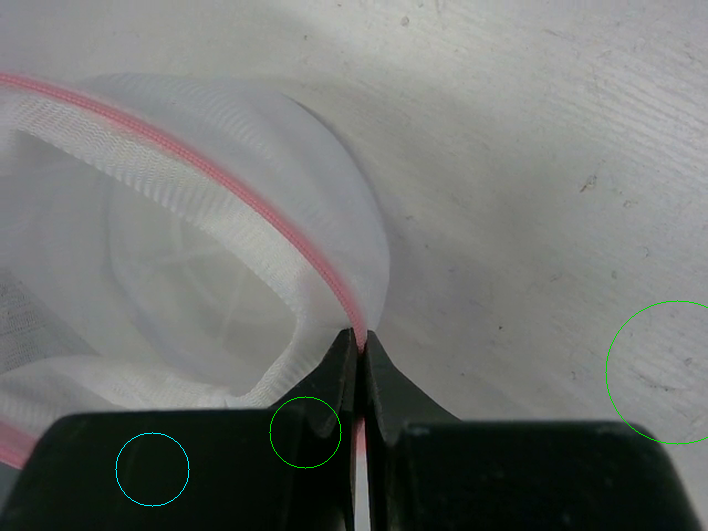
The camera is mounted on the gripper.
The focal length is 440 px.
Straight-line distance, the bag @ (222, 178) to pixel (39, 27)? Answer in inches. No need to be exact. 10 inches
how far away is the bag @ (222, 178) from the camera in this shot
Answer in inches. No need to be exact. Maybe 5 inches.
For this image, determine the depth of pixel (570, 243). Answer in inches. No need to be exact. I'd say 7 inches.
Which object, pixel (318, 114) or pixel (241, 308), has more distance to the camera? Pixel (241, 308) is the more distant one.
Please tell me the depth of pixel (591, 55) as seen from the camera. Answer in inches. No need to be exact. About 6 inches.
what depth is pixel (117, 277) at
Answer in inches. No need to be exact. Somewhere near 8 inches.
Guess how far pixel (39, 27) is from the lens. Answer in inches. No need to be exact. 11 inches from the camera.
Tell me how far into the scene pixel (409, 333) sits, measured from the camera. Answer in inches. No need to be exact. The depth is 8 inches.
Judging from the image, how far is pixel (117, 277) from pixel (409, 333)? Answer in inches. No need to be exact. The distance is about 6 inches.
